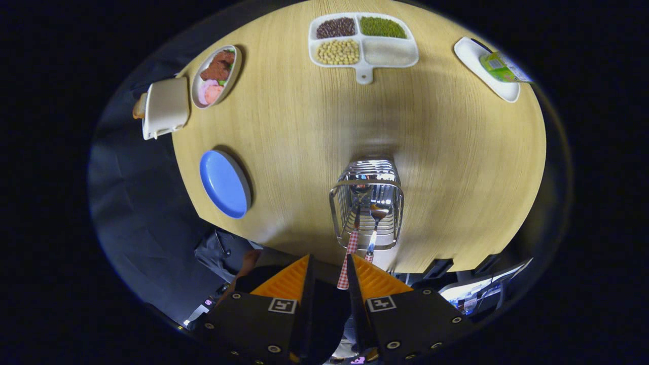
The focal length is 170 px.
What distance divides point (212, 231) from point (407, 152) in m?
1.077

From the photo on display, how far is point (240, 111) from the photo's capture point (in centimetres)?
26.4

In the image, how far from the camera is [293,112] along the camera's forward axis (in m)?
0.235

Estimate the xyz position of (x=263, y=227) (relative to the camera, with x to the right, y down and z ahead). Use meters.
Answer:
(-0.178, 0.119, 0.417)

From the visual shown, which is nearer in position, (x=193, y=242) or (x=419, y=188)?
(x=419, y=188)

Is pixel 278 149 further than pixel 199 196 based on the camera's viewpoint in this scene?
No

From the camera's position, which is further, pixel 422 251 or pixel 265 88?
pixel 422 251

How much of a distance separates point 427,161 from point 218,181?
475mm

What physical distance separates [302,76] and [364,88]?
9.9 cm

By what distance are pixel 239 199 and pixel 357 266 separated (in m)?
0.371

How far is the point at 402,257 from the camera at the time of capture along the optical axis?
1.006ft

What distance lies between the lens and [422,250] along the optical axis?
0.281 meters

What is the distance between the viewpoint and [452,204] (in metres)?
0.218

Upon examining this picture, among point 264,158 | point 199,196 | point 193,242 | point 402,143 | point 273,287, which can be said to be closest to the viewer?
point 273,287

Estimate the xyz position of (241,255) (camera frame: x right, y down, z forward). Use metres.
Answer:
(-0.525, 0.458, 0.822)

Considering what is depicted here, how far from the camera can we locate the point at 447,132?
0.559 ft

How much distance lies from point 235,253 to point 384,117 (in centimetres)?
105.1

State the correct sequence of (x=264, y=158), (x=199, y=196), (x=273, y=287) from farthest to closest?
(x=199, y=196), (x=264, y=158), (x=273, y=287)

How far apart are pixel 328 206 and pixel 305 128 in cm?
16.2

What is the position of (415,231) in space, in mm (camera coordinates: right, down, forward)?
(158, 89, 267)

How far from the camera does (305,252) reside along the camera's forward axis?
1.332 feet

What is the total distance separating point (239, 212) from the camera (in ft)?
1.312

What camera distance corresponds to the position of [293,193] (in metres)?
0.320
